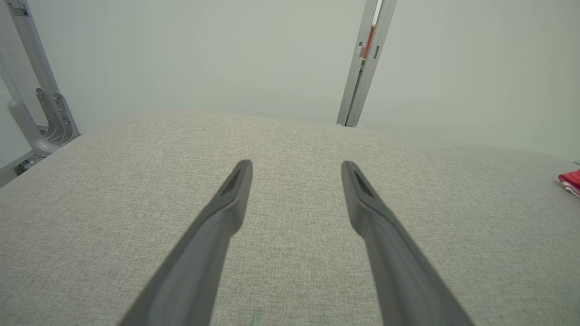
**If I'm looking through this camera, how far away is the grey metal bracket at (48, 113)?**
It's 726 mm away.

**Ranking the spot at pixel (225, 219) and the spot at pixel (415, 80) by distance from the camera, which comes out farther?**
It would be the spot at pixel (415, 80).

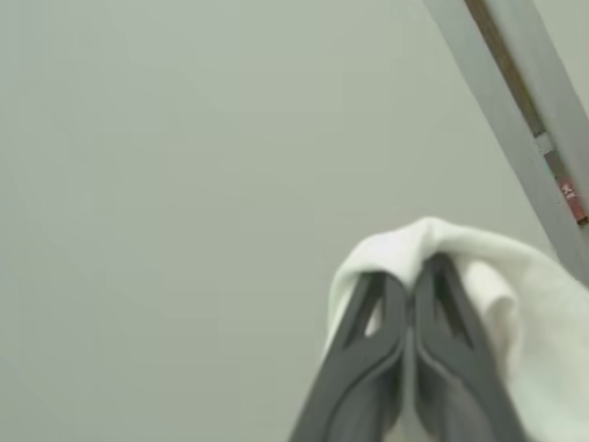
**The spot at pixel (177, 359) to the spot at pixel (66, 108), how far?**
My estimate is 237 mm.

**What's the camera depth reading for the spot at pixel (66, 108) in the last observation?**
Its depth is about 511 mm.

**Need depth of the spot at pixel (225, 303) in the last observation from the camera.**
It's roughly 519 mm from the lens.

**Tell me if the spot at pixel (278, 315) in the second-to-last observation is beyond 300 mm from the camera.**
no

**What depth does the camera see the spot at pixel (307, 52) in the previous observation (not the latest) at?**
Its depth is about 648 mm.

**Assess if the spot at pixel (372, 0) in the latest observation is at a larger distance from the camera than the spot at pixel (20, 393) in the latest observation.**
no

